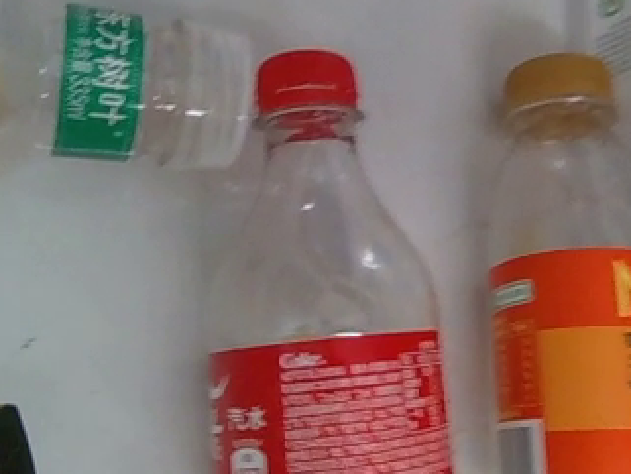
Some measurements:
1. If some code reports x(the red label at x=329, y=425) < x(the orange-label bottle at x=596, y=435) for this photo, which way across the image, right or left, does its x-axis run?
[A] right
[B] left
A
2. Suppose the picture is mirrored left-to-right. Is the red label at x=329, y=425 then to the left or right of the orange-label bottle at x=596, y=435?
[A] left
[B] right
B
